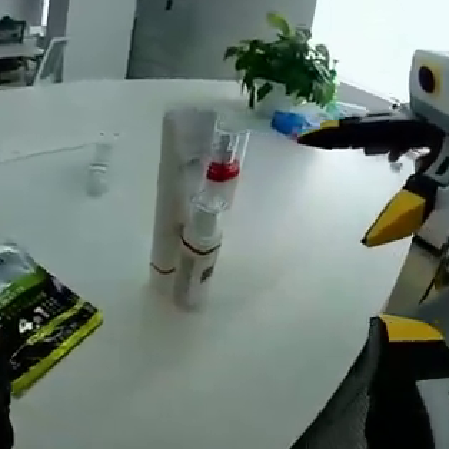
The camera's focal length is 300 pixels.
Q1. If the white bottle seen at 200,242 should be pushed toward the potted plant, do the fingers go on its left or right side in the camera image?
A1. left

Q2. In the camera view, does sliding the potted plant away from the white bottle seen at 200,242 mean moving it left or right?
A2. right

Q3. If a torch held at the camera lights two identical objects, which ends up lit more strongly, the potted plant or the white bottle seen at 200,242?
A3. the white bottle

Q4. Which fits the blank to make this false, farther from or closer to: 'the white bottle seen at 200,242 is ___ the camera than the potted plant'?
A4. farther from

